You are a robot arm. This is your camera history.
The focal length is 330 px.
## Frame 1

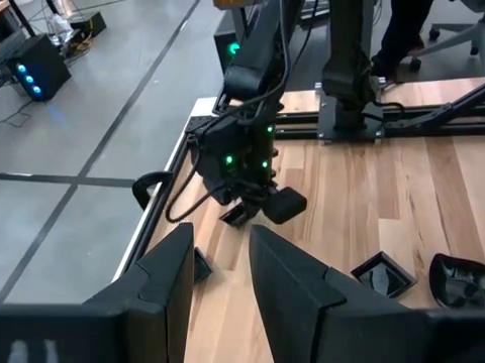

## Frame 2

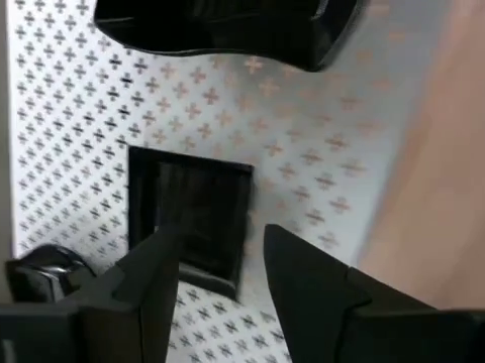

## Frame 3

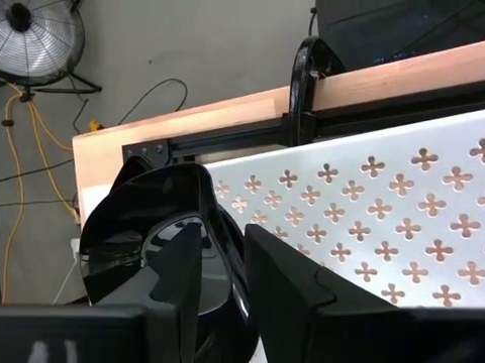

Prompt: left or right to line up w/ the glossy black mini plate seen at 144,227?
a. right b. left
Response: b

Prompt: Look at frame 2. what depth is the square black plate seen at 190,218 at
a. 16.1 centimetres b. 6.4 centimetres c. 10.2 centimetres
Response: a

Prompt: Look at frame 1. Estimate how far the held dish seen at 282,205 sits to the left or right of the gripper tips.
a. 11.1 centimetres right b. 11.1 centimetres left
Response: a

